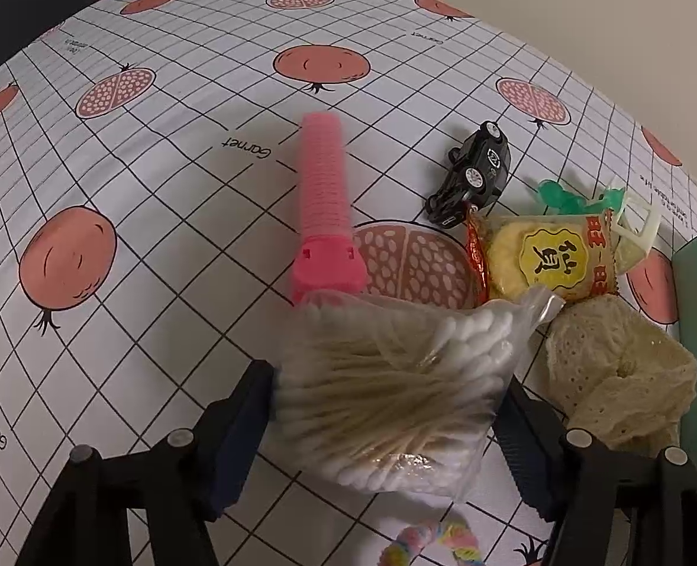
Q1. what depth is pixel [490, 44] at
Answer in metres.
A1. 0.290

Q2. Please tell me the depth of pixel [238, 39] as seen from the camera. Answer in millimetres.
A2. 246

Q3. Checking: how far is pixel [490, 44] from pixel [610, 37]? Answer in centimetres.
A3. 14.8

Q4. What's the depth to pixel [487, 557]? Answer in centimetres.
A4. 11.2

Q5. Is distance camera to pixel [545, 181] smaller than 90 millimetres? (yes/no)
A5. No.

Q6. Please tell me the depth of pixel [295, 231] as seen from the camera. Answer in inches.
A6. 6.7

